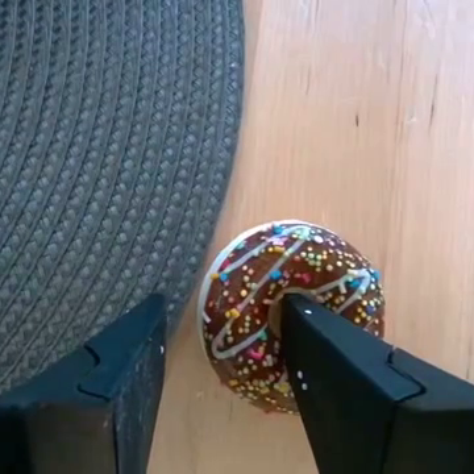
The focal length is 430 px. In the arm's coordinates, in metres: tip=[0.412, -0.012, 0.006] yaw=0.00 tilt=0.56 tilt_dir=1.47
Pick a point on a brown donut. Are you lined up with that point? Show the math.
Brown donut: at (287, 257)
Spot straight below the gripper: (227, 315)
Offset right in the picture ~ 0.014 m
Offset up in the picture ~ 0.014 m
Picture right, in the arm's axes = (cos(yaw), sin(yaw)) = (cos(0.00), sin(0.00)) = (1.000, 0.000)
Picture up, in the arm's axes = (-sin(yaw), cos(yaw)) = (0.000, 1.000)
Move = offset right * picture right + offset up * picture up = 0.014 * (1.000, 0.000) + 0.014 * (0.000, 1.000) = (0.014, 0.014) m
Target = tip + move = (0.412, -0.012) + (0.014, 0.014) = (0.426, 0.002) m
Length of the move = sqrt(0.014**2 + 0.014**2) = 0.01980 m
Lined up (within 0.02 m)? 0.01980 < 0.02, so yes
